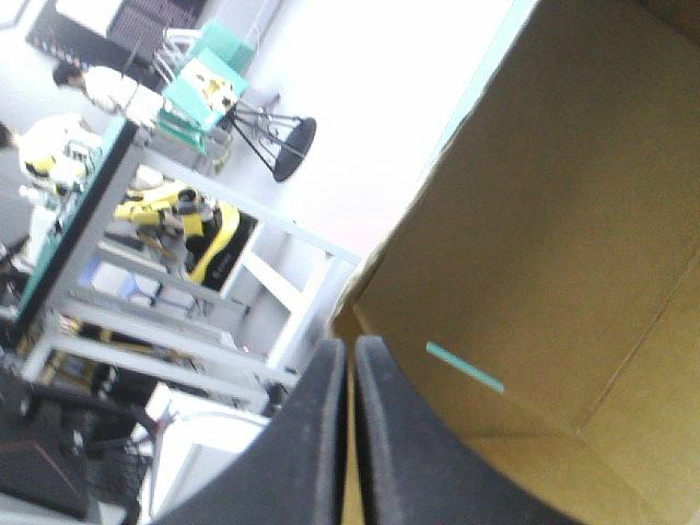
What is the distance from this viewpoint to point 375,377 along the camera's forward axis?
0.096 meters

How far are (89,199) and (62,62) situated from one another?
12.769 feet

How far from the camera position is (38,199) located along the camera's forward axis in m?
2.232

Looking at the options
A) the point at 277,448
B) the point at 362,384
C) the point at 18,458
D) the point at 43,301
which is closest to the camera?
the point at 277,448

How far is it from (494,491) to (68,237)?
192.0 centimetres

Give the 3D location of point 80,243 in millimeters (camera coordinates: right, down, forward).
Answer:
(-866, 26, 1780)

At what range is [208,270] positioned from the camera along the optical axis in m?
3.499

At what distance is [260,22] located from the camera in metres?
5.212

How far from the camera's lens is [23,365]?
1.856 m

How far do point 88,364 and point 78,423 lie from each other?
885 millimetres

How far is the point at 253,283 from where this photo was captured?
305.2 centimetres

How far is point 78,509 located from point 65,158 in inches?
82.53

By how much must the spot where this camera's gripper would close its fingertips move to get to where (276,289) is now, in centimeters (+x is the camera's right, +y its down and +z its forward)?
(-32.7, 22.1, 240.1)

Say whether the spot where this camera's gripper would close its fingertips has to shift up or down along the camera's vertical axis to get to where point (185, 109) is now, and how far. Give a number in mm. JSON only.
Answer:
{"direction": "up", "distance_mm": 823}

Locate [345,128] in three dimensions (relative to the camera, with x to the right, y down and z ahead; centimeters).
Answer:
(-0.4, -64.1, 324.0)

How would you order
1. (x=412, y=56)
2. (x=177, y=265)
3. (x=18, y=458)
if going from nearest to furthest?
(x=18, y=458) → (x=412, y=56) → (x=177, y=265)

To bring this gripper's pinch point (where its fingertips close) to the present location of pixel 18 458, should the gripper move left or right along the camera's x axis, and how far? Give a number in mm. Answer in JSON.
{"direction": "left", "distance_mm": 727}

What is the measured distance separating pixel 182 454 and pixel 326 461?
55.84 inches

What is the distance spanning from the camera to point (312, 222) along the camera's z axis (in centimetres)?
302.8

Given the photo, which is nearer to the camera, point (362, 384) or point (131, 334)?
point (362, 384)

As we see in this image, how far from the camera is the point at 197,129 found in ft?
11.691

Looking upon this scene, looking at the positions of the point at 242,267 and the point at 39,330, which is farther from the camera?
the point at 242,267

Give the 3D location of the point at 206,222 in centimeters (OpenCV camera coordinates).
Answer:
(-94.6, -8.6, 366.7)

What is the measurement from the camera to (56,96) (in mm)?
5024

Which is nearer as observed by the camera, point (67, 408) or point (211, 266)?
point (67, 408)

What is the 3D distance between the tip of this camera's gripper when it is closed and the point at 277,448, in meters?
0.046

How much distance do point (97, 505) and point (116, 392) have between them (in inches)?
34.44
